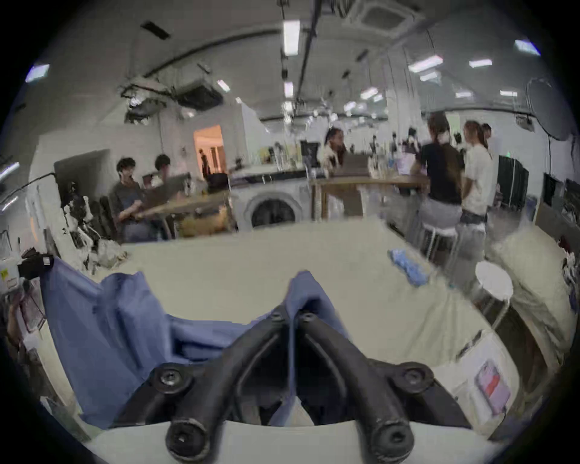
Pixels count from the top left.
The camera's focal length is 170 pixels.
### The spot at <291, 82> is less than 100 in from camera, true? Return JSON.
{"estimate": false}

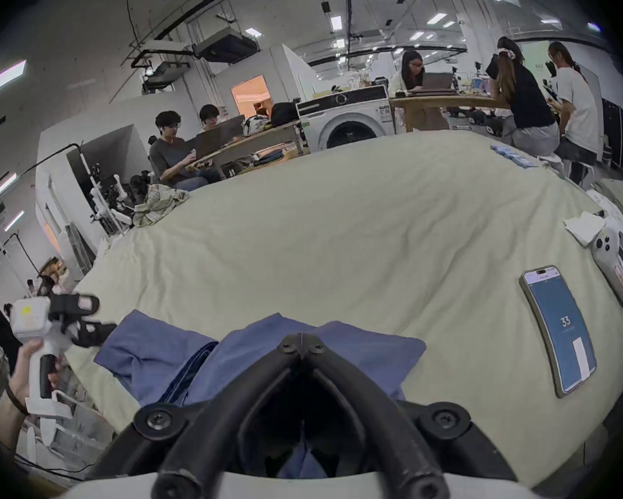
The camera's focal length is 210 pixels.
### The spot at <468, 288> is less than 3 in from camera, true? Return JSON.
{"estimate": false}

